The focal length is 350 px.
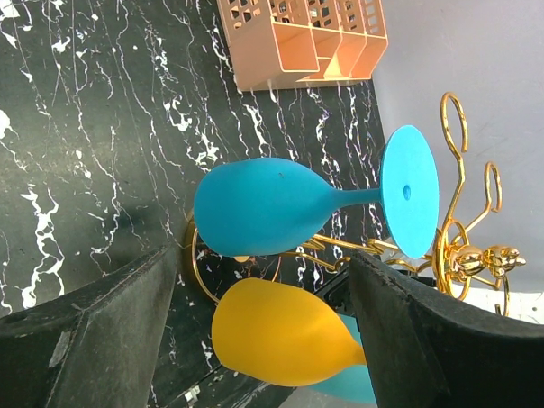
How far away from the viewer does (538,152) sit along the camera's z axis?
670 millimetres

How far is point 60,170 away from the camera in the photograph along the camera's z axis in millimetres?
344

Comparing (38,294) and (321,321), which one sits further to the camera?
(38,294)

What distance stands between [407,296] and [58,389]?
8.1 centimetres

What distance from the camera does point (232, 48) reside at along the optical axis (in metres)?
0.504

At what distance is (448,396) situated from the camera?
68 millimetres

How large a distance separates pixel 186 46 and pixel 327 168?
32.3cm

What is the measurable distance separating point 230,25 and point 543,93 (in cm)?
56.8

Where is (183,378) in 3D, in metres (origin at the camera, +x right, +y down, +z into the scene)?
(-0.108, 0.213, 0.422)

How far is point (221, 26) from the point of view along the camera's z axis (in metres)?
0.501

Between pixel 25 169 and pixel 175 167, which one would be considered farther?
pixel 175 167

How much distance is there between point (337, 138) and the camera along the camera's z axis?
68.8 cm

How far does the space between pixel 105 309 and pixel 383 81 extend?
855 mm

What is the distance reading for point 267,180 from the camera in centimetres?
24.8

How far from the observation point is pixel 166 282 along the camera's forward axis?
13.6 centimetres

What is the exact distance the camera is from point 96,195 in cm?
36.6

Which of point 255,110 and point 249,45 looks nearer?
point 249,45

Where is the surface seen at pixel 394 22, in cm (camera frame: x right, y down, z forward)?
(26.8, -39.4, 77.4)

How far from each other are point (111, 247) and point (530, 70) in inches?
29.63

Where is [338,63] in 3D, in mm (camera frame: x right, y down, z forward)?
(122, -260, 658)

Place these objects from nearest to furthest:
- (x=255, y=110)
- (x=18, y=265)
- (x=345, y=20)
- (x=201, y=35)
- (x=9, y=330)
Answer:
(x=9, y=330) → (x=18, y=265) → (x=201, y=35) → (x=255, y=110) → (x=345, y=20)

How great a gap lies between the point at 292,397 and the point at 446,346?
56.1cm

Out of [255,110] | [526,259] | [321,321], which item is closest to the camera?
[321,321]
